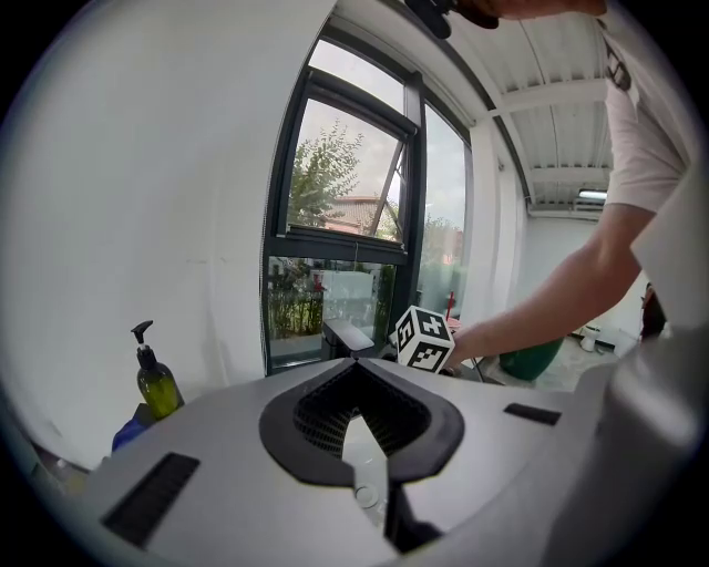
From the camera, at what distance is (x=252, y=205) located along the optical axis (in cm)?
28.9

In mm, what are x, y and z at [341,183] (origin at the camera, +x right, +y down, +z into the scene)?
(-65, -463, 733)

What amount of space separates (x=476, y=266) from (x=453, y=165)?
40.06 inches

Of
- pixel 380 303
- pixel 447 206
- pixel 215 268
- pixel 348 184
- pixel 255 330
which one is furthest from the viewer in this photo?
pixel 447 206

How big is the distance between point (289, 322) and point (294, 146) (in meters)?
0.782

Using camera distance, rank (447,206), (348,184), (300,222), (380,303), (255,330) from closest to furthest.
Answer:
(255,330)
(300,222)
(348,184)
(380,303)
(447,206)

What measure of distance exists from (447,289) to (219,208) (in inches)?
69.53

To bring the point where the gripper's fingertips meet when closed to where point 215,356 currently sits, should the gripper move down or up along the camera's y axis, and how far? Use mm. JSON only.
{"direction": "down", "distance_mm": 115}

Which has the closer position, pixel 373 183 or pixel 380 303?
pixel 373 183

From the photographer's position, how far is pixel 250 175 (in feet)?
0.902

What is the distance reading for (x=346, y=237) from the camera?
2.302 feet

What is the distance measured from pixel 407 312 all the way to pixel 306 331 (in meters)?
0.713

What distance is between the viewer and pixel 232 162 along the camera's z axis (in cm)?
24.8

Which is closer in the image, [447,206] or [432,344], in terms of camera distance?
[432,344]

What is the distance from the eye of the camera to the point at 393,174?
891 millimetres

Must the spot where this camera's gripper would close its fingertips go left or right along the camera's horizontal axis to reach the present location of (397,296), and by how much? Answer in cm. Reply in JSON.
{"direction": "right", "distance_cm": 24.7}

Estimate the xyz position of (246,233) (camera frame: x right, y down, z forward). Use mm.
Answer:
(-217, -93, 293)

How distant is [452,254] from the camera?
4.883 feet

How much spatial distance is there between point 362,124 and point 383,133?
153 mm

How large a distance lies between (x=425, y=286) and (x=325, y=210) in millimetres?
1021

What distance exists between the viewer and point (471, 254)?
4.216 ft

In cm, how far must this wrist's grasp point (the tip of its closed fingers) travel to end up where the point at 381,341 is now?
106.5

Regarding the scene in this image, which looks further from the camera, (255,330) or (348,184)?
(348,184)

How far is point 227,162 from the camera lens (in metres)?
0.243

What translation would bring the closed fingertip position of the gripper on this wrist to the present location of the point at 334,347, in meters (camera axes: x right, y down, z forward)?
(-0.040, 0.048, 0.130)

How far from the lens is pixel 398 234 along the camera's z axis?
933 mm

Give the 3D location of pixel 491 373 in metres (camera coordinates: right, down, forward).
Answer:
(1.473, 1.021, 1.369)
